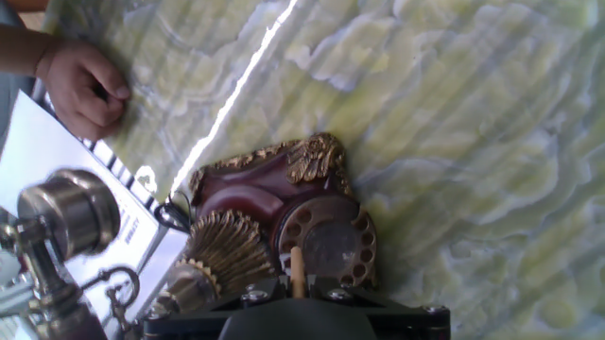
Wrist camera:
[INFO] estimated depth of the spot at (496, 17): 32.9 cm
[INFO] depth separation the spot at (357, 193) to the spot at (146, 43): 8.5 cm
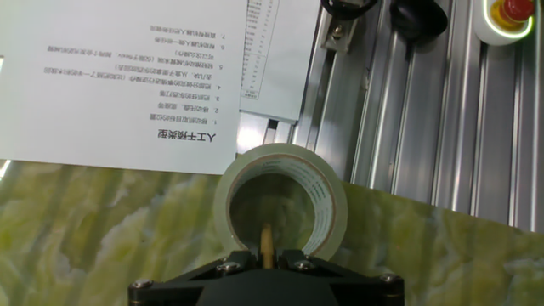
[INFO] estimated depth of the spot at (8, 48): 34.5 cm
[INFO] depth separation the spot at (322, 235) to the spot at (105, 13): 7.6 cm
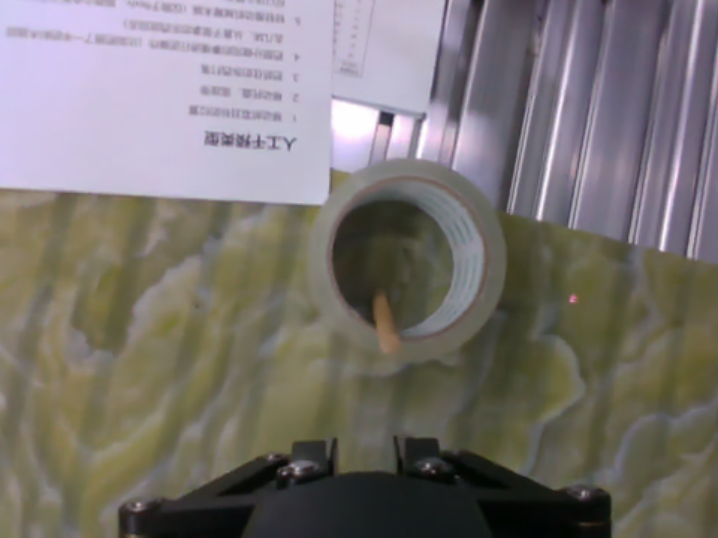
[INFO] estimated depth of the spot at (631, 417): 39.9 cm
